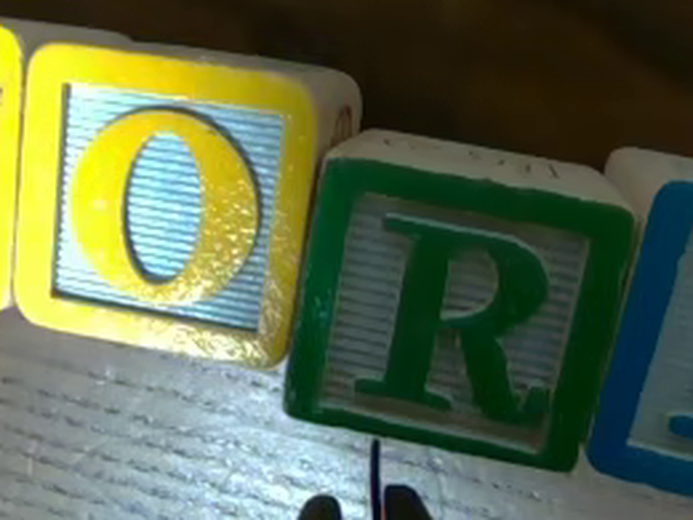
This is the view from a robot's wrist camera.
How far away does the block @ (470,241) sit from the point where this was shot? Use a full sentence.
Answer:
The camera is separated from the block @ (470,241) by 3.2 in.
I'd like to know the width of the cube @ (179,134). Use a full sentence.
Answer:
The real width of the cube @ (179,134) is roughly 1.2 in.
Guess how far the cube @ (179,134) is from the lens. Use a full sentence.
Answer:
The estimated depth of the cube @ (179,134) from the camera is 3.3 in.
